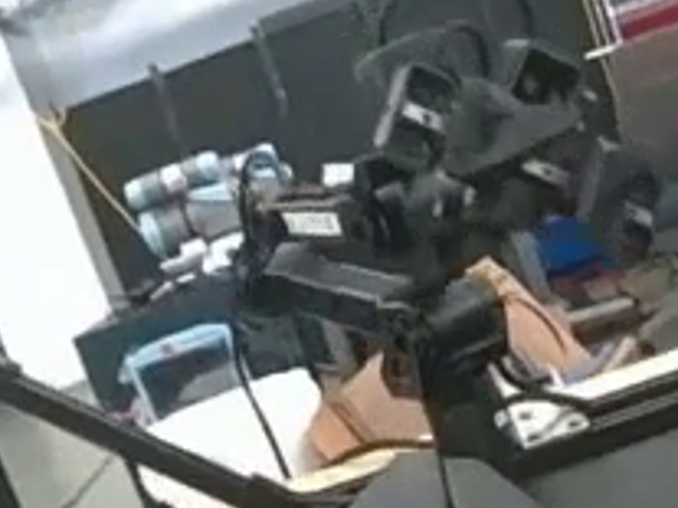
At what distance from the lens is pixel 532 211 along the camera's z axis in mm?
618

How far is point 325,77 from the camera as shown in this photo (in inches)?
197.65

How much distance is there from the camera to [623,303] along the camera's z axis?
4051 mm

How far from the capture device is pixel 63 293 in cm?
516.2

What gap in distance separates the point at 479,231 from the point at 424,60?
12.2 centimetres

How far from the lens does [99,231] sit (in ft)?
16.97

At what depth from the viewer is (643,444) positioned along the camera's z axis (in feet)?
2.43

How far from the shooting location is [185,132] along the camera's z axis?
513.0cm

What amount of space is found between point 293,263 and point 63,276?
447.0cm

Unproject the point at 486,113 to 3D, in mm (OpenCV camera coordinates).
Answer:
(80, -76, 583)

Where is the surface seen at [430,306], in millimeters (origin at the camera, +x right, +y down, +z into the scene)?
(65, 38, 749)

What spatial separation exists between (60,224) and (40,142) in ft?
1.34

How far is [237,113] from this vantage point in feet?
16.68

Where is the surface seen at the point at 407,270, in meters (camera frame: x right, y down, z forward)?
(0.049, 0.012, 0.758)

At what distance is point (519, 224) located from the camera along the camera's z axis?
624mm
